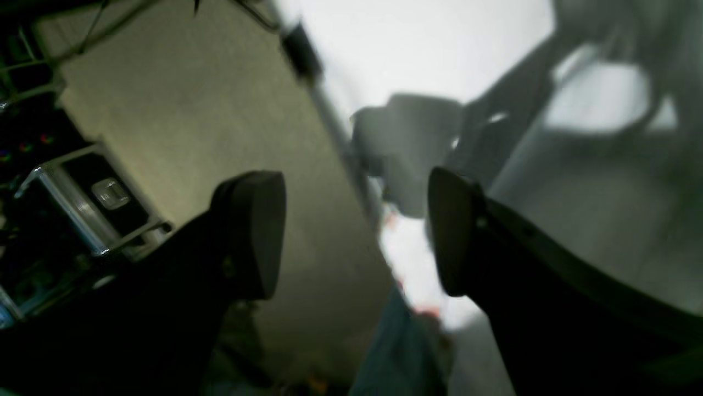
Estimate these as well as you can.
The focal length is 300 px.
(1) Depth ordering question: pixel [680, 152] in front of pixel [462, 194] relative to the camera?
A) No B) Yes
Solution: A
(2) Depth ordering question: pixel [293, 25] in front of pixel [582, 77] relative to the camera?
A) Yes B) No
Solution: B
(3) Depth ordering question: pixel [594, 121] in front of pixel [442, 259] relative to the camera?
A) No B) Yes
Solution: A
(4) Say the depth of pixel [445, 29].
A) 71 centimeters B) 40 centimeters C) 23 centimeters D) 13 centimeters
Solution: D
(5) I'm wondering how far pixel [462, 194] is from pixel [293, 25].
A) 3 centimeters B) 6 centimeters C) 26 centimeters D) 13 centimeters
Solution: D
